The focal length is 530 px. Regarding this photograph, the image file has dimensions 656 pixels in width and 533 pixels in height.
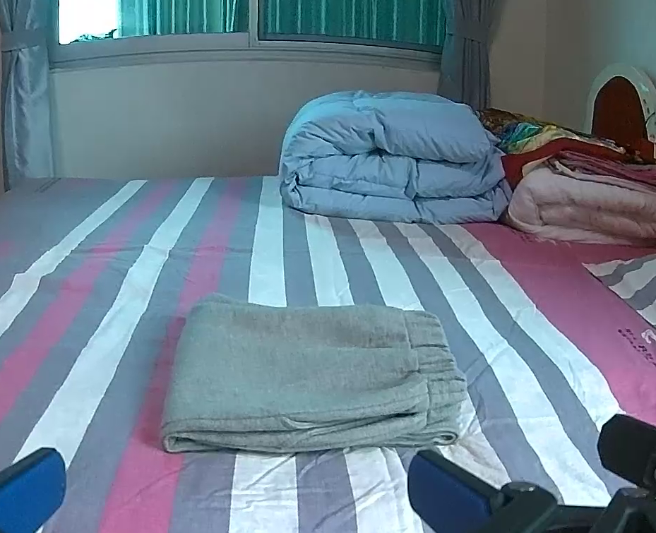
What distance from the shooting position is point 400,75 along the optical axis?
2012 mm

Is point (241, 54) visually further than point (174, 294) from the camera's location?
Yes

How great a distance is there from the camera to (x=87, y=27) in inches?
73.48

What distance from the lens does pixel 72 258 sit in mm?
906

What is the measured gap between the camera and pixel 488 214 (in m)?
1.261

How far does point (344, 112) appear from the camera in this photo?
3.903ft

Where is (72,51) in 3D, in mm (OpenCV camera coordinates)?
(-967, -893, 1798)

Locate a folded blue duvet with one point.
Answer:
[394, 159]

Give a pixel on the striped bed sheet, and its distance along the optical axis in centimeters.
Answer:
[41,360], 57.0 centimeters

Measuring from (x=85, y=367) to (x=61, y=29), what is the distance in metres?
1.884

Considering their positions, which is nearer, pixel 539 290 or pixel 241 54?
pixel 539 290

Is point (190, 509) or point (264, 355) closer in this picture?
point (190, 509)

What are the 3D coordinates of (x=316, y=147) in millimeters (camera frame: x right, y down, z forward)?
(-21, -275, 1204)

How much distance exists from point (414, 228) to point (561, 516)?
111.3cm

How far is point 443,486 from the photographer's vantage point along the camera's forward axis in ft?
0.389

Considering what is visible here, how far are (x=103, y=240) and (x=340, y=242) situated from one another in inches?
18.89

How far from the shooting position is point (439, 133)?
118.9cm

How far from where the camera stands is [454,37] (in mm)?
1923

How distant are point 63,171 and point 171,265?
1315 mm
